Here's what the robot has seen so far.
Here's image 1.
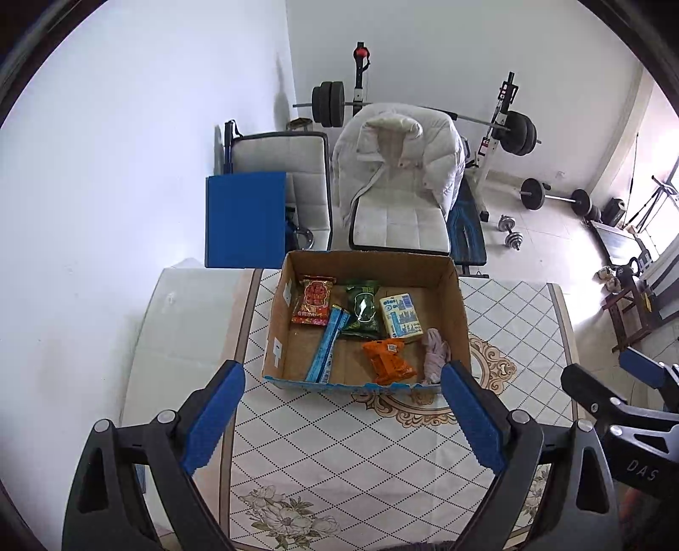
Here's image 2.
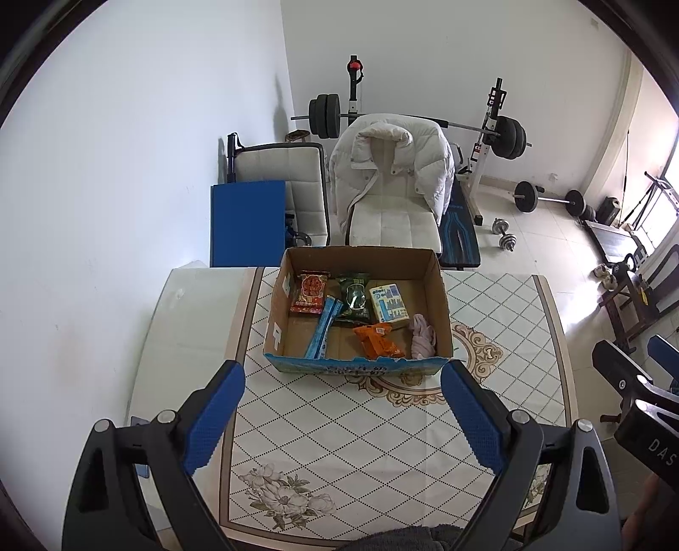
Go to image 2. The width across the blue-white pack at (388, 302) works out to 6.5 cm.
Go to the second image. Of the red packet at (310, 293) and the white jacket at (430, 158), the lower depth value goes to the red packet.
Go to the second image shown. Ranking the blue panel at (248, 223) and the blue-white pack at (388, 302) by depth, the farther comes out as the blue panel.
